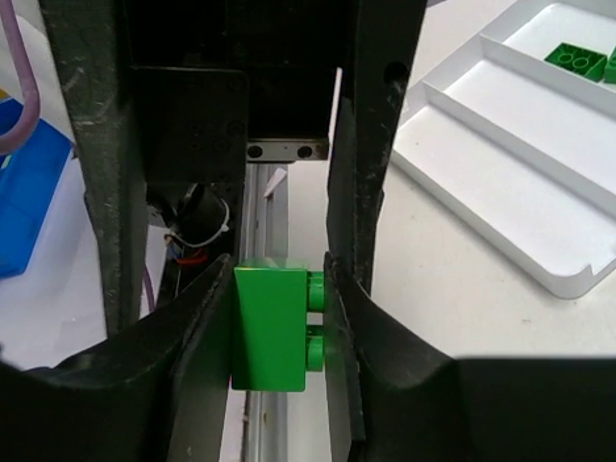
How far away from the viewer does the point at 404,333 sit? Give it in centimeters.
9.2 centimeters.
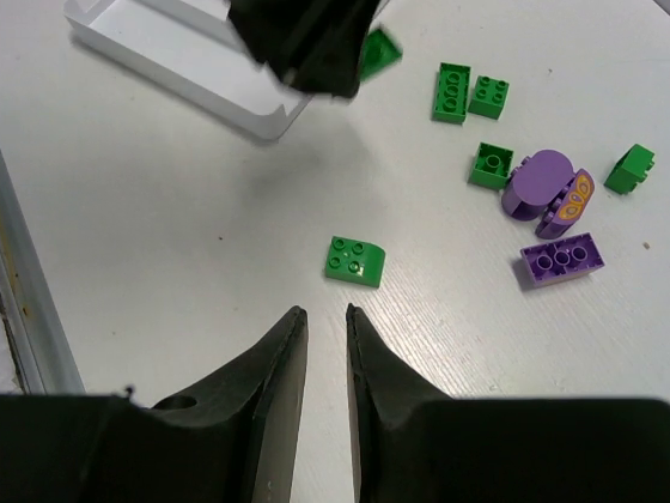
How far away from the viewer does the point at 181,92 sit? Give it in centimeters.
47.6 centimeters.
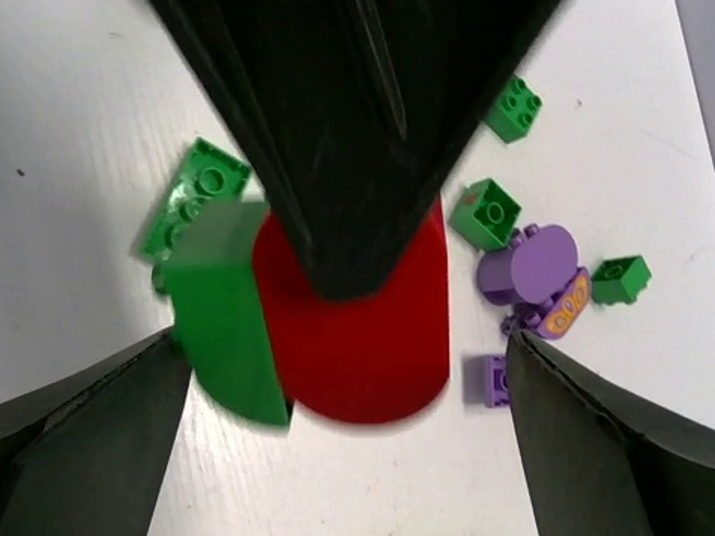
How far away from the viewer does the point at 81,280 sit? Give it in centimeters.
26.7 centimeters.
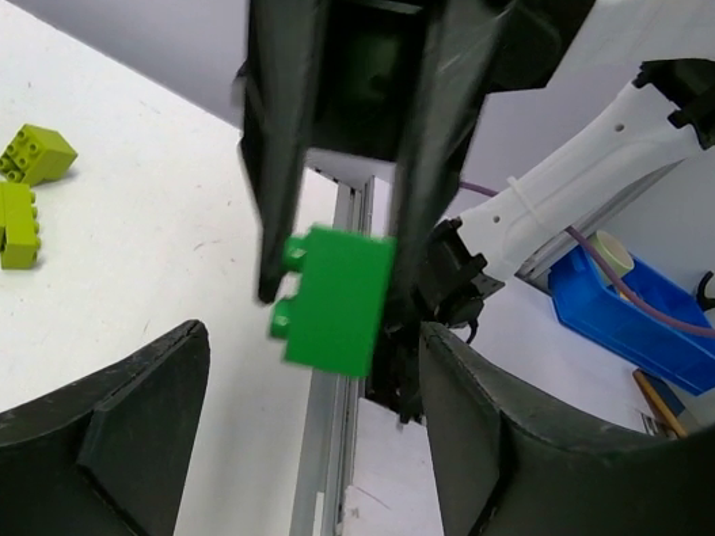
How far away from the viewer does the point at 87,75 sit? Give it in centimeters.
59.0 centimeters.
